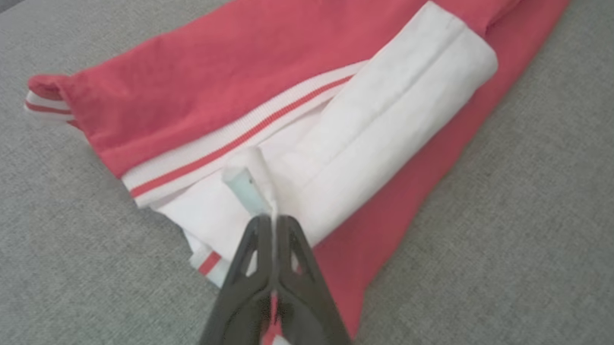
point 108,263 z-depth - 138 mm
point 230,52 depth from viewpoint - 176 mm
point 435,266 z-depth - 147 mm
which nearer point 492,106 or point 91,244 - Point 91,244
shallower of point 359,76 and point 556,14 - Point 359,76
distance from point 91,244 to point 359,76 - 129 mm
